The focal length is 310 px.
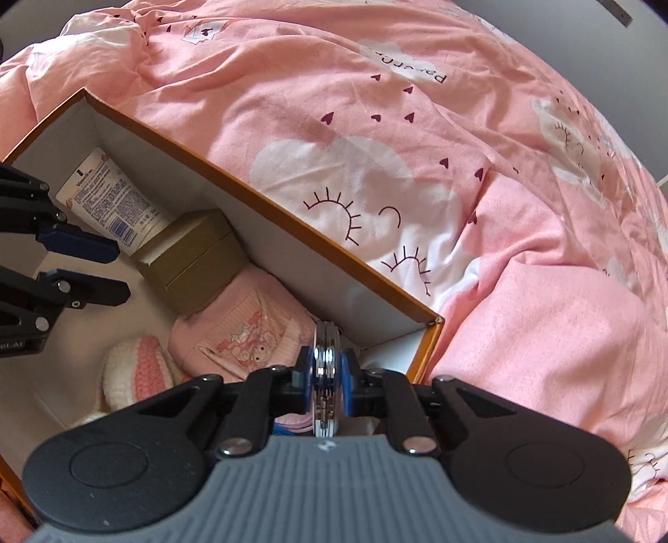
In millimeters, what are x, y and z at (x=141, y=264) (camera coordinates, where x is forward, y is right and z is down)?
(170, -116, -10)

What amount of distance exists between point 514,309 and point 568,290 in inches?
2.19

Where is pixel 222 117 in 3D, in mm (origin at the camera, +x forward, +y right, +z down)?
(275, -108, -167)

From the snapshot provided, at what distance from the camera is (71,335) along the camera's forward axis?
7.55 inches

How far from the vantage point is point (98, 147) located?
0.20 m

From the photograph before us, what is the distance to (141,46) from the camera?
281 mm

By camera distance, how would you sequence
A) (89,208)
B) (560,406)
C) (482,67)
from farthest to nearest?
1. (482,67)
2. (89,208)
3. (560,406)

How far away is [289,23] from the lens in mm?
370

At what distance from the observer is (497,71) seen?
40.8cm

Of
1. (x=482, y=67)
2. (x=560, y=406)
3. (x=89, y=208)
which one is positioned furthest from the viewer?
(x=482, y=67)

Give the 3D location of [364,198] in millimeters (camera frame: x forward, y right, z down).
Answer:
(281, 33, -76)

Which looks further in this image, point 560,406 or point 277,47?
point 277,47

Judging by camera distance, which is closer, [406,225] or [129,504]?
[129,504]

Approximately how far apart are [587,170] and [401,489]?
0.67 m

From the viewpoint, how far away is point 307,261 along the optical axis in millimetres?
180

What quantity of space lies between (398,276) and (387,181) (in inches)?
3.41

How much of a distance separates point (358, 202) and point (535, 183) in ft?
0.94

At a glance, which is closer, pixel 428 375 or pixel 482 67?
pixel 428 375

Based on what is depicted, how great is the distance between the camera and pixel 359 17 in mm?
395

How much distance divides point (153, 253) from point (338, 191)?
0.564 feet

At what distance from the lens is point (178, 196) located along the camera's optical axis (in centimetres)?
20.0

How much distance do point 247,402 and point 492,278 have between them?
0.24m

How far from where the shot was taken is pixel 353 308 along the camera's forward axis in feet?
0.65
